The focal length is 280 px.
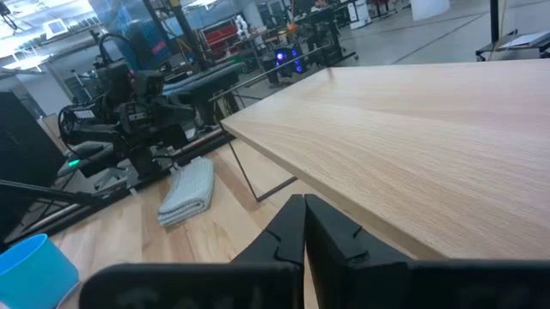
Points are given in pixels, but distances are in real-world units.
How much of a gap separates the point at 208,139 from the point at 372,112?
651 millimetres

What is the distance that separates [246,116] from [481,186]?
0.297m

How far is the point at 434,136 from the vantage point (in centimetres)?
16.8

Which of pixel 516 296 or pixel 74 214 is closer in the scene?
pixel 516 296

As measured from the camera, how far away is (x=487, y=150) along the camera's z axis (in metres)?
0.139

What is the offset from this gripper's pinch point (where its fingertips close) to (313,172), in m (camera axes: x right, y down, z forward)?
(0.014, -0.008, 0.076)

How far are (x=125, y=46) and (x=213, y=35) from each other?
435.7 centimetres

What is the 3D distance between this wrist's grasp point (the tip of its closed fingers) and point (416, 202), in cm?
5.6

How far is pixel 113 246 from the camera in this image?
1.656ft

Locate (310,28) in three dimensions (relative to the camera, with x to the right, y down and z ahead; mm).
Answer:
(576, -2120, 4632)

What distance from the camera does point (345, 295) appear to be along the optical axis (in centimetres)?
6.1

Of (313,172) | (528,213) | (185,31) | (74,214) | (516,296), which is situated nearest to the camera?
(516,296)

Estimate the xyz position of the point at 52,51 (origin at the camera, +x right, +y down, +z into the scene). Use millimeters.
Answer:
(-3361, -1572, 4171)

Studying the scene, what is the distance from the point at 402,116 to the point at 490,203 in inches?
4.29

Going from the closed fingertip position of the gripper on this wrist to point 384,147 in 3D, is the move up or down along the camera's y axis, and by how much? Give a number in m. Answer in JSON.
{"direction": "up", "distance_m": 0.024}

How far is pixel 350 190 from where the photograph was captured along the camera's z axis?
0.500 feet

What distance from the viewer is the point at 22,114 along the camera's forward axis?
423.6cm

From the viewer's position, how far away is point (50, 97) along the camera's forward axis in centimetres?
438.9

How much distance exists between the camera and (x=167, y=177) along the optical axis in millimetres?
717

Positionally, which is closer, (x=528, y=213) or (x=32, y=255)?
(x=528, y=213)

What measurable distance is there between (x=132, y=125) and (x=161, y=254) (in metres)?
0.259

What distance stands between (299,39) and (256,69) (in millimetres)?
1023

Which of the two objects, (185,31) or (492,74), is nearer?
(492,74)

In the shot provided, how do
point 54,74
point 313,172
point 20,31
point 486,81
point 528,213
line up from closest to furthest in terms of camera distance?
point 528,213 < point 313,172 < point 486,81 < point 20,31 < point 54,74

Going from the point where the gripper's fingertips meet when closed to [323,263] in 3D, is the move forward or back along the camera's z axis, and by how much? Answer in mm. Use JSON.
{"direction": "back", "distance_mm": 31}

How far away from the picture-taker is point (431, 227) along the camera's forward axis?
0.364ft

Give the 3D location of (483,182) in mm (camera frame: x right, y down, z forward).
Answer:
(91, 11, 121)
